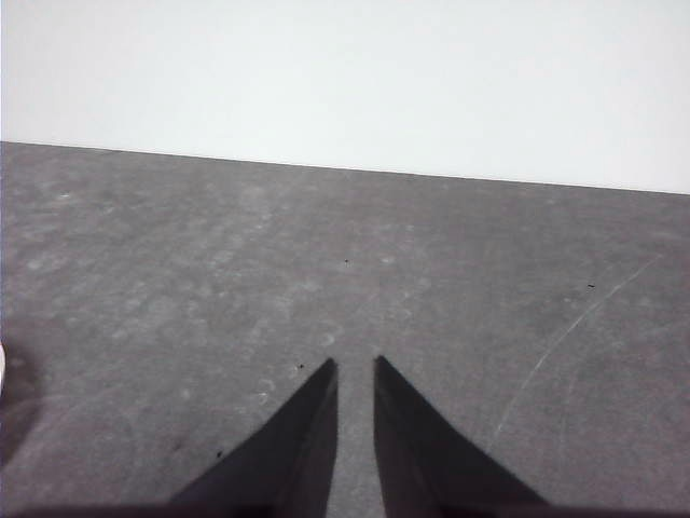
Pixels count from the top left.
> What is the true 3D distance from pixel (368, 339) to pixel (122, 328), in cm? A rough figure will do. Tell me briefly.
My estimate is 19cm.
> Can you see whether pixel (122, 328) or pixel (95, 17) is farther from the camera? Tell me briefly.
Pixel (95, 17), it's more distant.
> When you look at this photo, can you tell me which of the two, pixel (652, 202) or pixel (498, 247), is positioned farther away from the camera that took it? Tell me briefly.
Pixel (652, 202) is further.
> I'm trying to tell which is farther from the camera, pixel (440, 123) or pixel (477, 295). Tell me briefly.
The farther one is pixel (440, 123).
